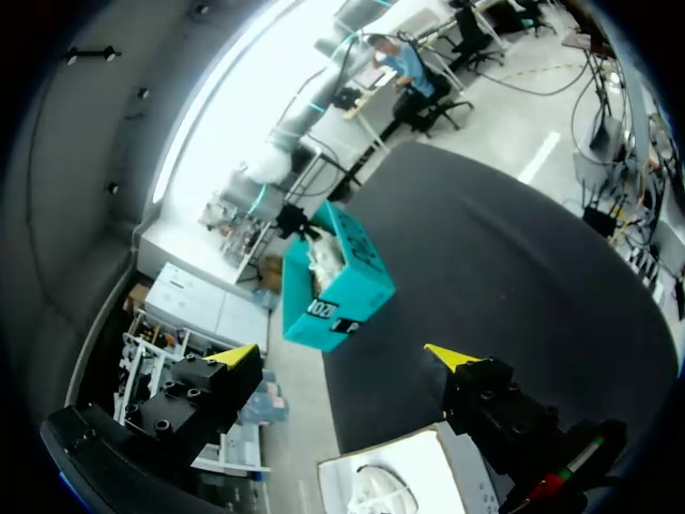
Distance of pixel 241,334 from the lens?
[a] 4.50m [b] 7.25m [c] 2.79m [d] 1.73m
c
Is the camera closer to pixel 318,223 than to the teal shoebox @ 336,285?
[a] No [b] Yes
a
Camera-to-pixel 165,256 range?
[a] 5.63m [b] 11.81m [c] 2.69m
c
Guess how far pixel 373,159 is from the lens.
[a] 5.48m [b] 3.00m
b
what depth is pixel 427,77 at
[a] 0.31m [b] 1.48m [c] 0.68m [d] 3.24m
b
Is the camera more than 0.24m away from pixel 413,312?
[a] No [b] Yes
b
